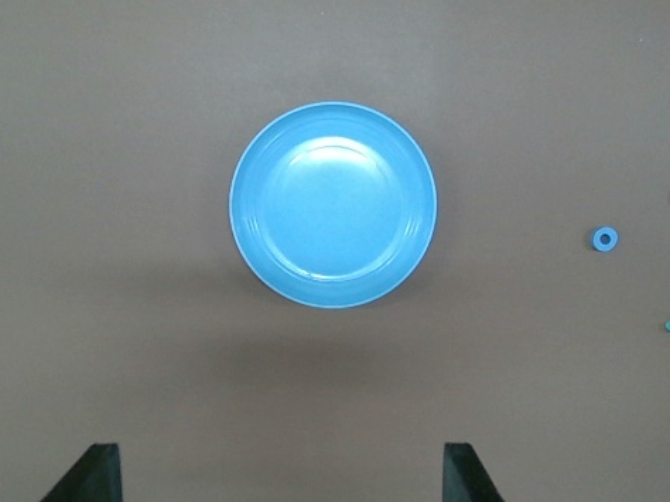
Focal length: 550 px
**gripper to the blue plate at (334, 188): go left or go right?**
Looks like right.

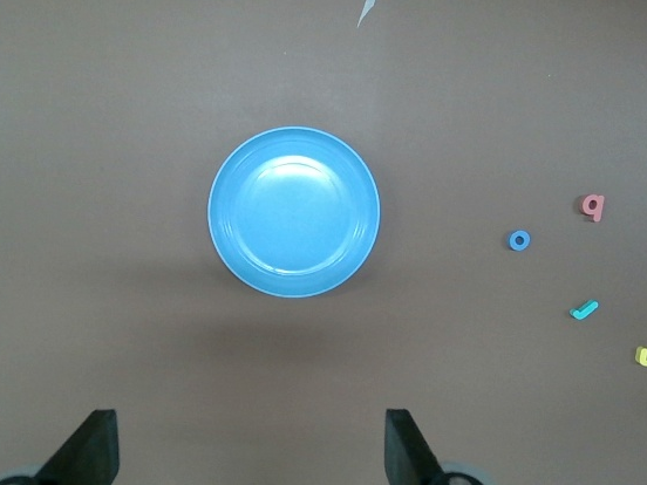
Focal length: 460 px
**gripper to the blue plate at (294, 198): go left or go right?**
Looks like right.

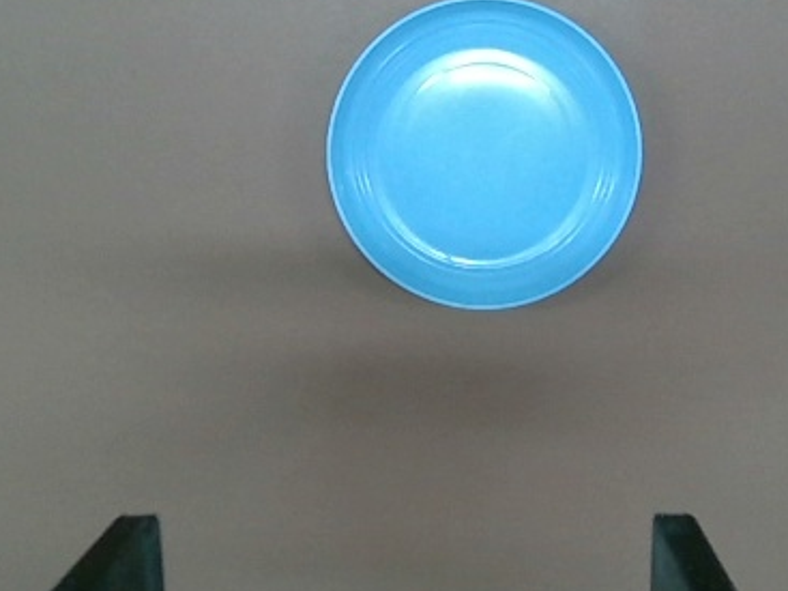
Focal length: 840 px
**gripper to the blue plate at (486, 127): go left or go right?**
Looks like right.

